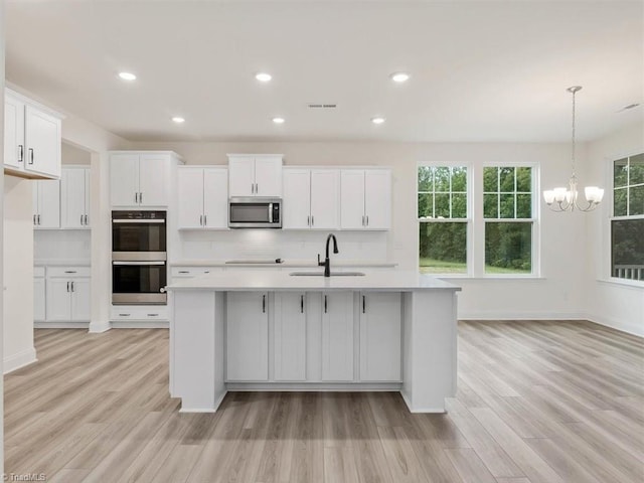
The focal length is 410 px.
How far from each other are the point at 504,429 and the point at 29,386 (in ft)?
11.9

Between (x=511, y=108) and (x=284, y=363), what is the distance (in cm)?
366

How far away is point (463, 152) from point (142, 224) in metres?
4.78

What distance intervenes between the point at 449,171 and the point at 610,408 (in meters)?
4.08

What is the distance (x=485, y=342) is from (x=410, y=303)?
7.79ft

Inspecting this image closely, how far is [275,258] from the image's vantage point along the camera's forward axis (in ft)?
20.0

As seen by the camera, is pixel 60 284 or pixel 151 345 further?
pixel 60 284

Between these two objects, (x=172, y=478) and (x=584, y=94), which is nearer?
(x=172, y=478)

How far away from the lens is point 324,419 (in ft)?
8.96

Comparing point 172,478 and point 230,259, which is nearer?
point 172,478

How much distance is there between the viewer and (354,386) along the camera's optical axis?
321 cm

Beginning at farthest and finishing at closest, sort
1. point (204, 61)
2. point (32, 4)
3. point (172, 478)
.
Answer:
point (204, 61) > point (32, 4) > point (172, 478)

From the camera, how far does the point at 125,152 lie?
5516 mm

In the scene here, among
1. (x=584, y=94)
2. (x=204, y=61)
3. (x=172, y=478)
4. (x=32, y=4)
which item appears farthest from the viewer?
(x=584, y=94)

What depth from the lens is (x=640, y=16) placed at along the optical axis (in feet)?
8.76

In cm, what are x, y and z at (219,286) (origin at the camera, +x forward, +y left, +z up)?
(281, 71, -31)

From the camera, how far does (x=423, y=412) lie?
9.30 feet

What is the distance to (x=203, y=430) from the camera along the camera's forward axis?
2.57 metres

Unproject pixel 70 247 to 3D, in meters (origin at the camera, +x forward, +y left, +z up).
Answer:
(5.85, 3.62, -0.08)

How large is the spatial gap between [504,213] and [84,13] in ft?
19.0

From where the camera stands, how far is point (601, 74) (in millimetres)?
3590

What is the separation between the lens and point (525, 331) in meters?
5.35

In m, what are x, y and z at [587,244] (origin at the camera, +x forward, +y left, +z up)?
(6.15, -4.02, -0.04)
